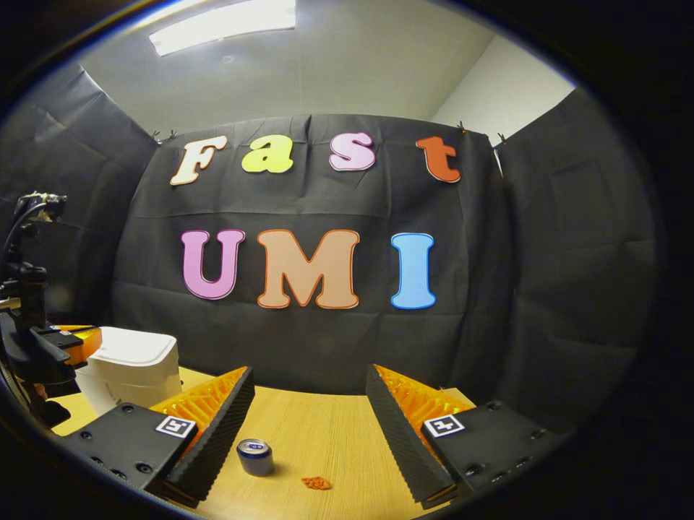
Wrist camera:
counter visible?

Yes

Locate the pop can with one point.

[254, 457]

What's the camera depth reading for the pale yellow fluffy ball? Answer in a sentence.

I don't see the pale yellow fluffy ball anywhere in the frame.

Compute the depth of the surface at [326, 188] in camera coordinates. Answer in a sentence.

The surface at [326, 188] appears at a camera distance of 843 mm.

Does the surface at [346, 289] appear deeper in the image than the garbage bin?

Yes

